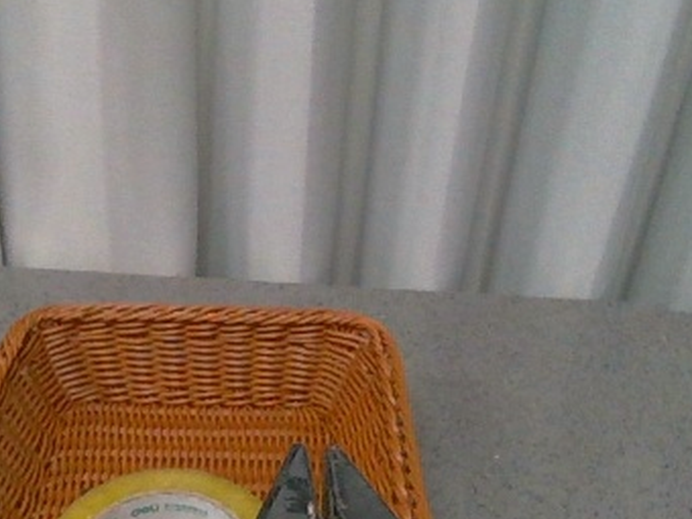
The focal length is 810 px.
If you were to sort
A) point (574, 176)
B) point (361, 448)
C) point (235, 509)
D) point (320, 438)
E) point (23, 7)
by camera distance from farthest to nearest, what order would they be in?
point (574, 176), point (23, 7), point (320, 438), point (361, 448), point (235, 509)

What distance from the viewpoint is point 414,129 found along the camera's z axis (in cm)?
66.0

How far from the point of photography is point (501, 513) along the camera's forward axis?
0.483 metres

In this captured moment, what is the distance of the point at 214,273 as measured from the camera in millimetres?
715

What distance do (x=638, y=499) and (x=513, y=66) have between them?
33.1cm

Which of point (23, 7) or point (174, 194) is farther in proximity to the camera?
point (174, 194)

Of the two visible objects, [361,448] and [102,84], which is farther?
[102,84]

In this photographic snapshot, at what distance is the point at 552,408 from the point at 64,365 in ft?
1.090

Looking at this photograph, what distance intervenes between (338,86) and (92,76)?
0.190 metres

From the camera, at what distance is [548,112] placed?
0.671 meters

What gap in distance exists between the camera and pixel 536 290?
28.79 inches

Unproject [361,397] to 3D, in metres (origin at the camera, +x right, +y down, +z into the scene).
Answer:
(0.008, 0.083, 0.492)

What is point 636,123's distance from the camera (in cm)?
64.0

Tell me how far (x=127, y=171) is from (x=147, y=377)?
0.647ft

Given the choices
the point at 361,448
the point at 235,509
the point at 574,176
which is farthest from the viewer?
the point at 574,176

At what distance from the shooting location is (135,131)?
0.624 metres

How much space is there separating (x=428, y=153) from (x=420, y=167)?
0.56 inches

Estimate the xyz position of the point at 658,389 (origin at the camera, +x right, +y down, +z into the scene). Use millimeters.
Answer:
(220, 94, 611)

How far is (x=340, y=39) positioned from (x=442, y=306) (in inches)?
9.18

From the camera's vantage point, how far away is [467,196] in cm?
68.2

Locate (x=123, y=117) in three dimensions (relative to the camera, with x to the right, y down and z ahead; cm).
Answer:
(-17.3, -11.1, 61.5)

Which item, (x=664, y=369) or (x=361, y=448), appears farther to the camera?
(x=664, y=369)

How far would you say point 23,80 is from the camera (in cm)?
61.1
